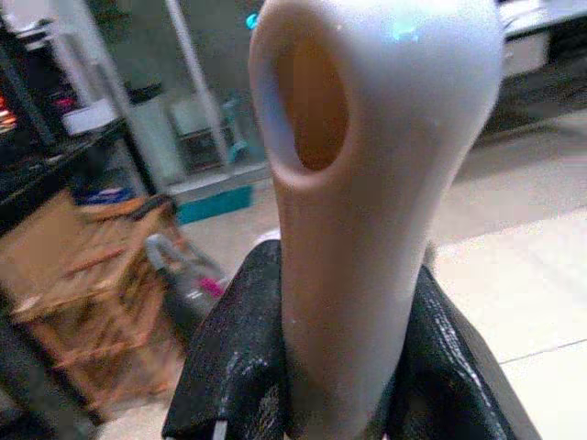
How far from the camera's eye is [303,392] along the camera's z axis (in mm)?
63

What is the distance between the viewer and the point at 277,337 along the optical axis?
0.063 m

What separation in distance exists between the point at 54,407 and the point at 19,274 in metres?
0.375

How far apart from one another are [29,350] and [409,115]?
1200 millimetres

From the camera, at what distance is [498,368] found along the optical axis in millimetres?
64

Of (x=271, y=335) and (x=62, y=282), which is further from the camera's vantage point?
(x=62, y=282)

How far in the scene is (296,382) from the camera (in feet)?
0.206

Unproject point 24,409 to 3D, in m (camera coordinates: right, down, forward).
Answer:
(-0.717, 0.502, 0.989)

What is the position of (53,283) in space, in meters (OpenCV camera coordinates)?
(-0.672, 0.177, 1.035)

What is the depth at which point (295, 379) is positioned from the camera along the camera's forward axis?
0.205ft

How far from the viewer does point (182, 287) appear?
3.843 ft

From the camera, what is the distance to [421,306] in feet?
0.216

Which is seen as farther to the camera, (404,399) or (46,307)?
(46,307)

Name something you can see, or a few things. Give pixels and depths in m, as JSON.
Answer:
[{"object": "broom handle", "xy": [367, 182], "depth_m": 0.053}]

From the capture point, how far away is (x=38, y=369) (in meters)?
0.974

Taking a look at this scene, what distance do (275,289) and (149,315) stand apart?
117.0 cm

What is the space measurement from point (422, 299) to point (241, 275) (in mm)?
36
